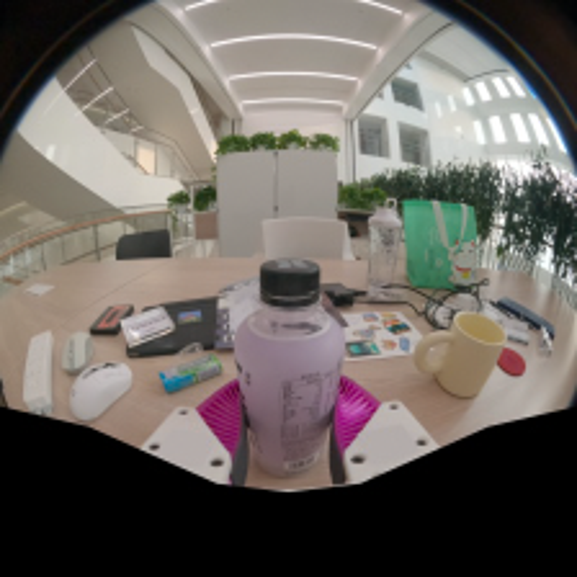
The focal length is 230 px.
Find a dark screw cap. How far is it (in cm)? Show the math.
Position in the image: (289, 276)
Edges: (261, 283), (320, 283)
Span in the image = 320 − 261 = 59 px
Actual span ≈ 2.3 cm
Depth = focal length × actual span / span in the image = 230 × 2.3 / 59 = 9.0 cm
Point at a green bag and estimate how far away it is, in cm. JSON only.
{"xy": [439, 240], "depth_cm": 52.1}
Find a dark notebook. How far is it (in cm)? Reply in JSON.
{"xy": [176, 325], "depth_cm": 35.8}
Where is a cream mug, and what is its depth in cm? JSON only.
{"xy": [467, 351], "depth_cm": 18.7}
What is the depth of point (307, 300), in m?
0.089
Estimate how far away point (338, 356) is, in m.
0.092
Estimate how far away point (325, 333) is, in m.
0.090
